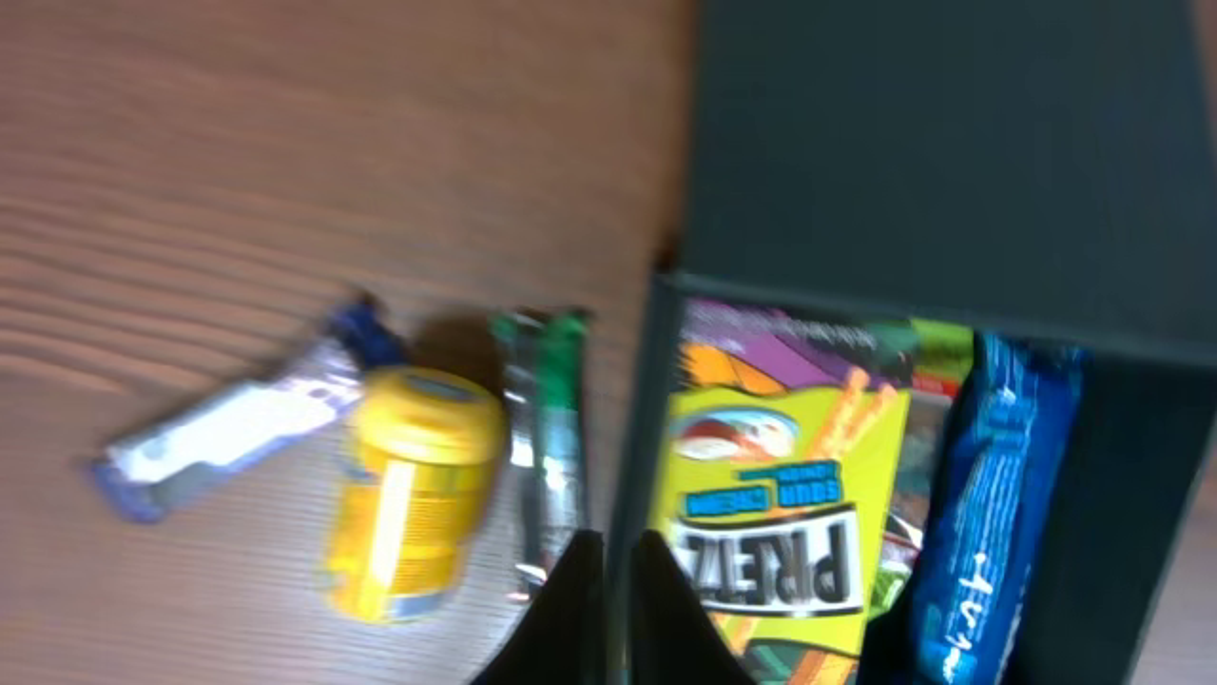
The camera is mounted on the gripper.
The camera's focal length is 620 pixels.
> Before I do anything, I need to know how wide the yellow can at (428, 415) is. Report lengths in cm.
5.3
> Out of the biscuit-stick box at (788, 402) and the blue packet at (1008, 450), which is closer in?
biscuit-stick box
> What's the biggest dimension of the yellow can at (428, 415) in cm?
9.9
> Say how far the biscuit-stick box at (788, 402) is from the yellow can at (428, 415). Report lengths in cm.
12.9
